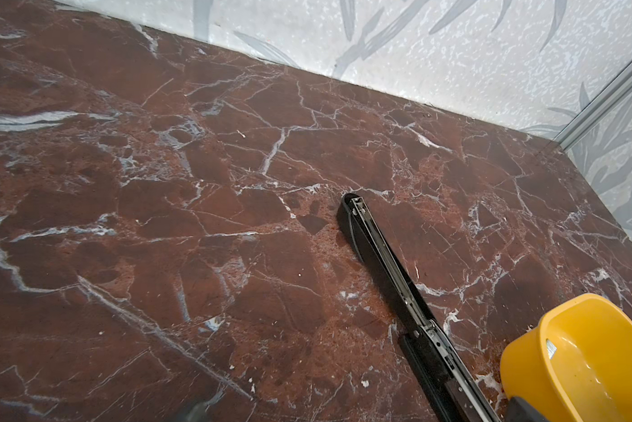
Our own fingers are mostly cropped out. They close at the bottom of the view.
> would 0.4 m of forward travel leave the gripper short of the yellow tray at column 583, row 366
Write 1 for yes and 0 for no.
0
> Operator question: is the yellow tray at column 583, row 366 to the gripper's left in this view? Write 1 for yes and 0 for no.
0
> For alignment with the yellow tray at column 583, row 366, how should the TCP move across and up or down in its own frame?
right 0.263 m, down 0.186 m
